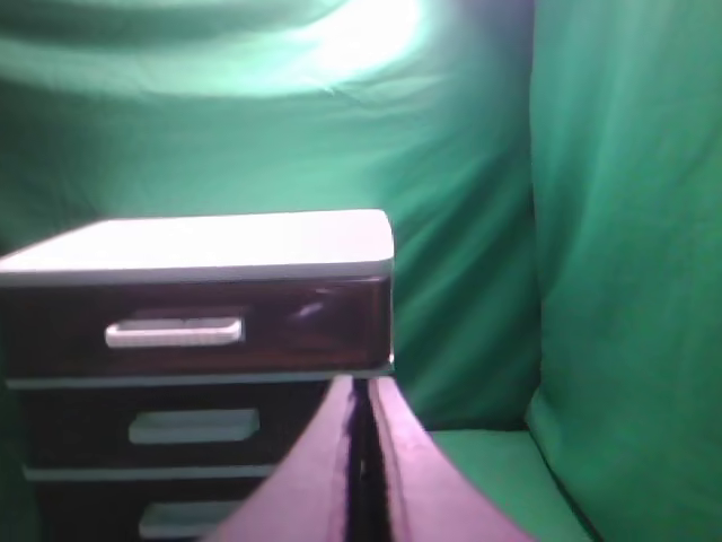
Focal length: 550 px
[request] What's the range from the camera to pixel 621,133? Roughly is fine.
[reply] Around 45 centimetres.
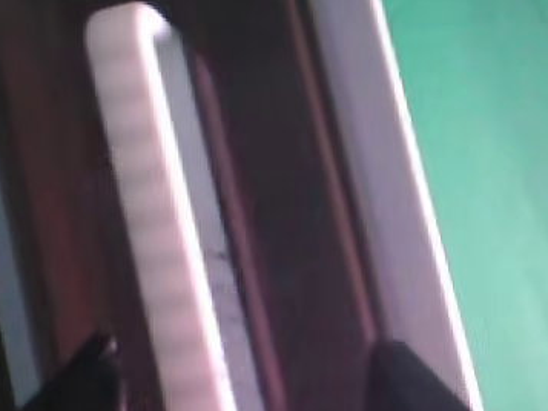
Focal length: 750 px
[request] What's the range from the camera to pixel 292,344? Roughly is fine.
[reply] Around 17 centimetres.
